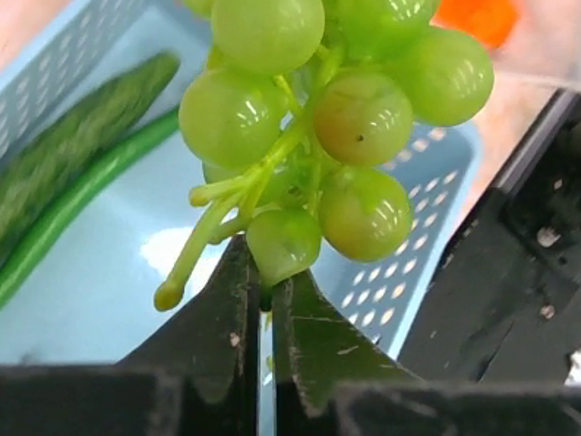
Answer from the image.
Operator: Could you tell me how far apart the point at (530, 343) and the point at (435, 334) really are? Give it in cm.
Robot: 7.4 centimetres
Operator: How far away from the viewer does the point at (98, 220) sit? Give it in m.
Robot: 0.334 metres
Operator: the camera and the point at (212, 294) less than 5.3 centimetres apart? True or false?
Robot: false
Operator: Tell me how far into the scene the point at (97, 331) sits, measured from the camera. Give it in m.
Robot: 0.320 metres
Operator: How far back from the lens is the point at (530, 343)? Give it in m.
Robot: 0.427 metres
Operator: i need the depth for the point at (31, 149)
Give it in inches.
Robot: 11.9 inches
